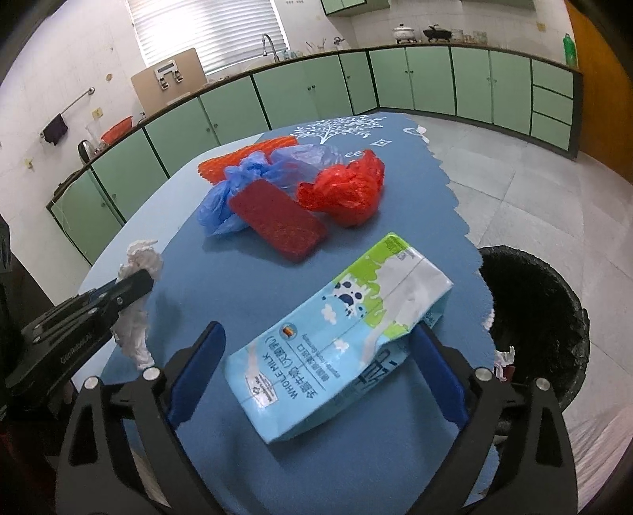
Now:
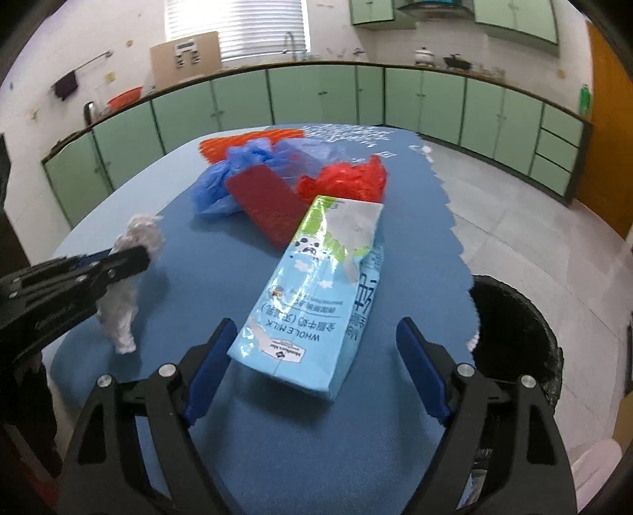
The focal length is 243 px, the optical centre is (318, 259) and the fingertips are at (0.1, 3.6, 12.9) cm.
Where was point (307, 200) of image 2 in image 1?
[308, 206]
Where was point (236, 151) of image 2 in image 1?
[232, 171]
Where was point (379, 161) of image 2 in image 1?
[373, 154]
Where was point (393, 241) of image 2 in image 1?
[397, 231]
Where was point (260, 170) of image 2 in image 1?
[260, 185]
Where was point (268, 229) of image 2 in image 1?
[275, 240]
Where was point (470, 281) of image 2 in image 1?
[480, 260]
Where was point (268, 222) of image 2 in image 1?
[274, 233]
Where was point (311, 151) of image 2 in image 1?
[304, 157]
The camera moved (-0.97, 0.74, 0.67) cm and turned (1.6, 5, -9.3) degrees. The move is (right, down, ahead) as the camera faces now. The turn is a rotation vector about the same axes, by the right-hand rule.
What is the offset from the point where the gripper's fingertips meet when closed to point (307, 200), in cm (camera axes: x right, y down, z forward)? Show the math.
In image 1: (308, 206)
Lens distortion: small
With the camera's turn undone = (308, 206) rotated by (-1.6, -5, 9.3) degrees = (295, 210)
Shift in x = 295 - 307 = -12 px
Pixels from centre = 295 - 318 = -23 px
Depth = (focal length * move right - pixels from centre * move ahead) / shift = (243 * (-0.97) - (-23) * 0.67) / (-12) = (-235.71 - (-15.41)) / (-12) = -220.3 / (-12) = 18.4 cm
Right of the camera = (x - centre x) * depth / focal length = (307 - 318) * 18.4 / 243 = -0.8 cm
Down from the camera = (y - centre y) * depth / focal length = (200 - 259) * 18.4 / 243 = -4.5 cm
Offset = (right, down, depth) - fingertips = (-0.8, -4.5, 18.4) - (0.1, 3.6, 12.9) = (-0.9, -8.1, 5.5) cm
Is that point where the fingertips would close? no
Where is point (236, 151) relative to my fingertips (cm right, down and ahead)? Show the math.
In image 1: (232, 171)
Lens distortion: too large to triangulate
Estimated depth ≈ 21.2 cm
Right of the camera ≈ -8.0 cm
Down from the camera ≈ -10.5 cm
Offset = (right, down, depth) - fingertips = (-8.0, -10.5, 21.2) - (0.1, 3.6, 12.9) = (-8.1, -14.1, 8.3) cm
Is that point where the fingertips would close? no
